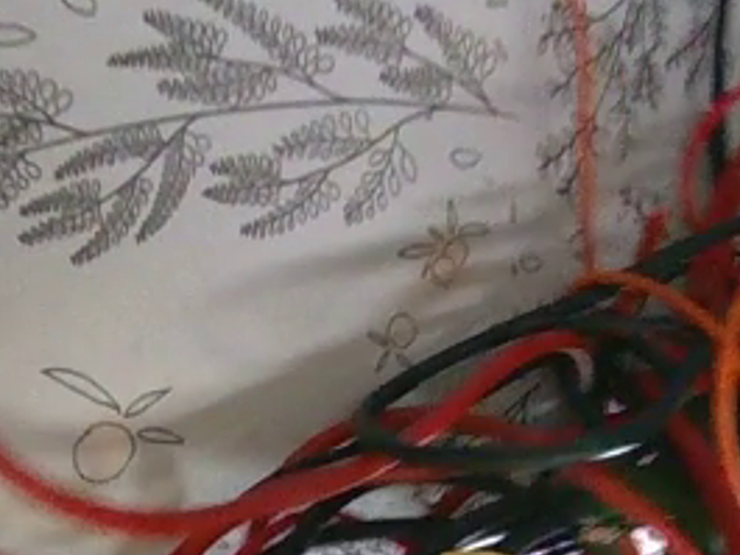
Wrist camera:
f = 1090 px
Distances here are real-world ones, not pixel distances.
how far is it the spot at pixel (685, 302) to the spot at pixel (154, 333)
Roughly is fine. Spell it out.
Eighty-four millimetres.
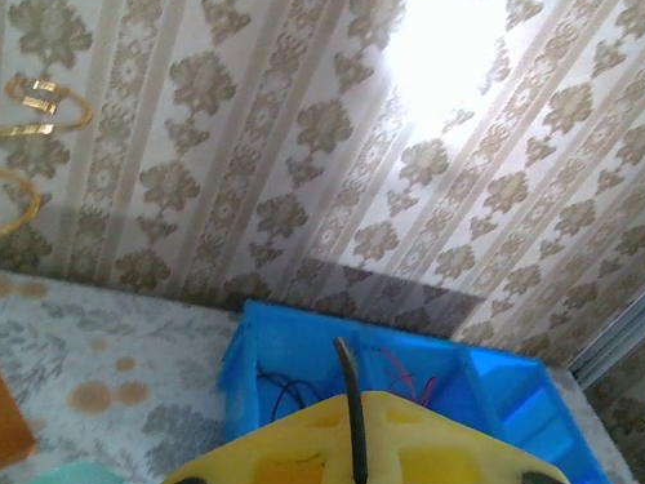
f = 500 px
how far is it the spot at pixel (127, 354) to the spot at pixel (605, 154)
Roughly is fine. Spell it out.
Six hundred seventy millimetres.
